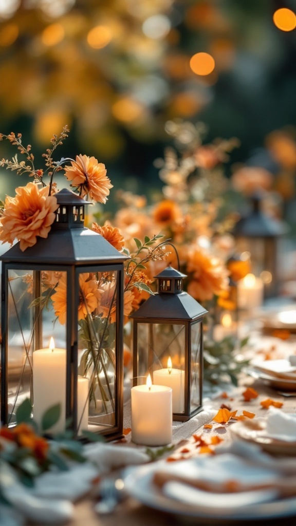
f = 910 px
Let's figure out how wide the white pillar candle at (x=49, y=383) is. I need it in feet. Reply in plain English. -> I'd put it at 0.2 ft.
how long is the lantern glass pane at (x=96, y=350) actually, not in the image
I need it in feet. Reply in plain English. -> Looks like 0.9 ft.
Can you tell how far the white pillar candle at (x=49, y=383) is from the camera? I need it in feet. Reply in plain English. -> It's about 5.3 ft away.
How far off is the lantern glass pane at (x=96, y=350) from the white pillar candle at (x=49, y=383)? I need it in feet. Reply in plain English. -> They're about 0.4 ft apart.
